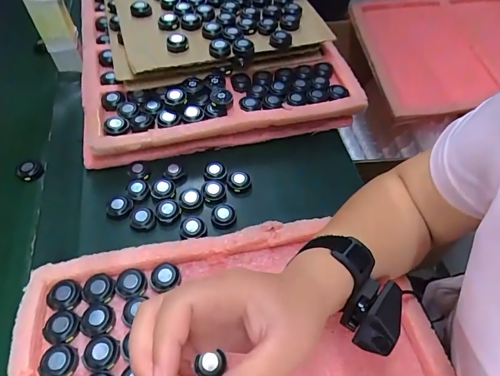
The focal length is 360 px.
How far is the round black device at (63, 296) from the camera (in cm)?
35.2
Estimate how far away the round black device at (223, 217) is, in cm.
42.7
